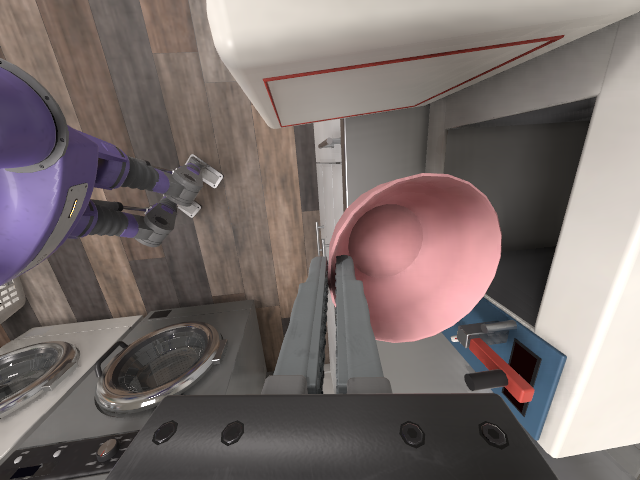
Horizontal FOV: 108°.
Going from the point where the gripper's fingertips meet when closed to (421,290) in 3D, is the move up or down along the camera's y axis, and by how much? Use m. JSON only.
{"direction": "down", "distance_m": 0.024}

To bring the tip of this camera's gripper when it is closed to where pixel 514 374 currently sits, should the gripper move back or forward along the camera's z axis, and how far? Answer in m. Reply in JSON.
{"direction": "forward", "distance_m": 0.047}

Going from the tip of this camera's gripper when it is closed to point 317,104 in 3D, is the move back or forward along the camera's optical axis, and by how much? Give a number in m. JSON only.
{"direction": "forward", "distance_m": 0.067}

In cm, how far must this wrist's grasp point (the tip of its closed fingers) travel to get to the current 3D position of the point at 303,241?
120.3

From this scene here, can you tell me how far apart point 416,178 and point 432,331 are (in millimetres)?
114

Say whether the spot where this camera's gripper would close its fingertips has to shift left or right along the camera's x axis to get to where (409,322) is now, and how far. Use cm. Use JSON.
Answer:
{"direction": "right", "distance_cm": 6.1}

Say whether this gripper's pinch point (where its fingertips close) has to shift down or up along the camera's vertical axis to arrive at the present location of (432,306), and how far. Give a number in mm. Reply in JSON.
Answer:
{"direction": "down", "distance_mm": 35}

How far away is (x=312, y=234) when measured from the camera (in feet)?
4.455

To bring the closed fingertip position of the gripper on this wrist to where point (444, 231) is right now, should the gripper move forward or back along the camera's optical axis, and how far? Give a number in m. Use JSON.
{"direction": "forward", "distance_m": 0.023}

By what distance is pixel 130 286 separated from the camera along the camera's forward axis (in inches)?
52.80

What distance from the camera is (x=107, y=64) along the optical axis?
40.17 inches

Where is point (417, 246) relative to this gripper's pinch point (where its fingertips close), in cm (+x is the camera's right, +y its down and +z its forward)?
(7.7, -1.3, 4.0)

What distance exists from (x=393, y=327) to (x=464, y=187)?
110mm

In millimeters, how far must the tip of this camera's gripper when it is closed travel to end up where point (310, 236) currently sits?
1196

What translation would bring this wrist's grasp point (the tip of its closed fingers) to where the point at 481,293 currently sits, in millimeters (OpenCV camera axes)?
(107, 19, 1)

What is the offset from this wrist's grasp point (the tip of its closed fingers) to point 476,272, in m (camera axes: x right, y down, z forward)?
(0.107, 0.005, 0.006)

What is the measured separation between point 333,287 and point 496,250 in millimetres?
113

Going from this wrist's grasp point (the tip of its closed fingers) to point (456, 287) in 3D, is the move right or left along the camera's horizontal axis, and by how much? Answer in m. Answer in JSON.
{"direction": "right", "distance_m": 0.098}

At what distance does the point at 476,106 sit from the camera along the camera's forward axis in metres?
0.285

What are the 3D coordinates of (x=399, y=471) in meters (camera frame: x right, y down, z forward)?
(0.014, 0.041, 0.041)
